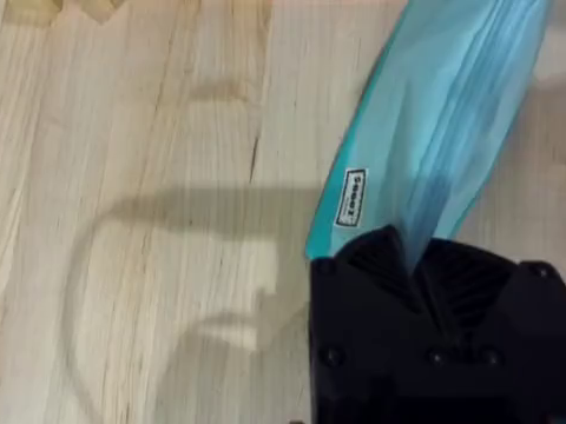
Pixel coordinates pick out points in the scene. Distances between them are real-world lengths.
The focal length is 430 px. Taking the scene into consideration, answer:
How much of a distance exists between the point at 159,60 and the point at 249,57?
58 millimetres

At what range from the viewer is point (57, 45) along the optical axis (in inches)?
11.16

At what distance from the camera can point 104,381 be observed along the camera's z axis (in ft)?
0.87

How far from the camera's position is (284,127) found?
0.922 feet

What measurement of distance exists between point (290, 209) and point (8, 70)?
7.85 inches

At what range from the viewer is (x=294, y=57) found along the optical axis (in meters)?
0.29

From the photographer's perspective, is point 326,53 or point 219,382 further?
point 326,53

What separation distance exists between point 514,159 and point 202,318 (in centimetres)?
23.0

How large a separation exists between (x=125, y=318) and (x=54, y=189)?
3.63 inches

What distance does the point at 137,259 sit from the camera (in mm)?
271

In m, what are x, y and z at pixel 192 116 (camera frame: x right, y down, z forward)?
(-0.058, -0.062, 0.281)

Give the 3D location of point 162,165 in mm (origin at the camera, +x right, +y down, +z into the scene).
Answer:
(-77, -30, 277)

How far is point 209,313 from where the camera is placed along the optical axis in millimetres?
269

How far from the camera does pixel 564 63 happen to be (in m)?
0.29

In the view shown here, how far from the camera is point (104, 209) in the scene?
27.4 cm

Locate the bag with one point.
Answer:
(446,106)

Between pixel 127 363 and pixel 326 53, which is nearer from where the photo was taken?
pixel 127 363

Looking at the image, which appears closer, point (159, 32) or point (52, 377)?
point (52, 377)
